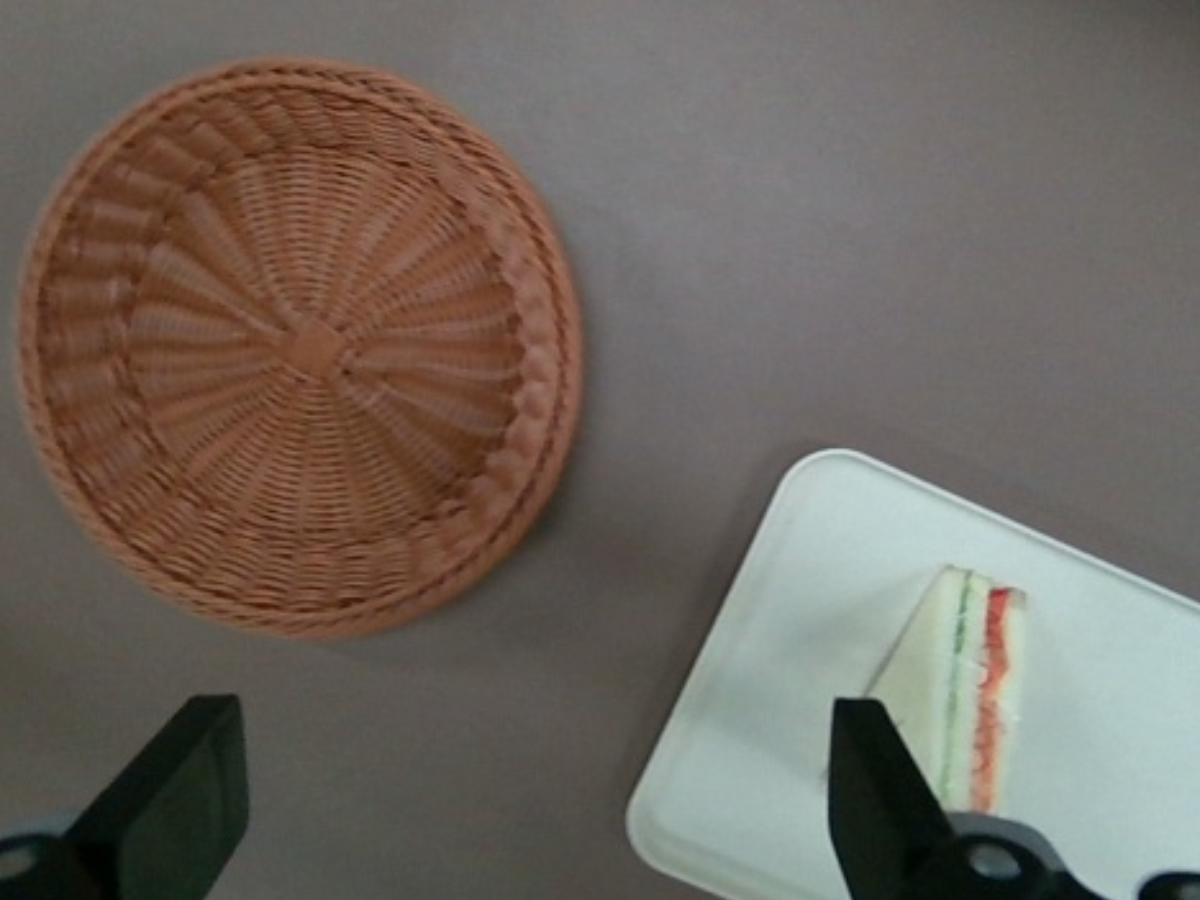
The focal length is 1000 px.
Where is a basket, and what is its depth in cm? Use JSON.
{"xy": [306, 339], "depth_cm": 54.3}
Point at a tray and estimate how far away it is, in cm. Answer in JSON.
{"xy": [1180, 726], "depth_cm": 55.5}
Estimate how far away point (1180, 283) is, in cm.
53.4
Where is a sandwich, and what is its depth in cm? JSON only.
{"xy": [967, 647], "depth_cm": 55.3}
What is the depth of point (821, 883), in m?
0.571
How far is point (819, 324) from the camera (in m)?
0.543
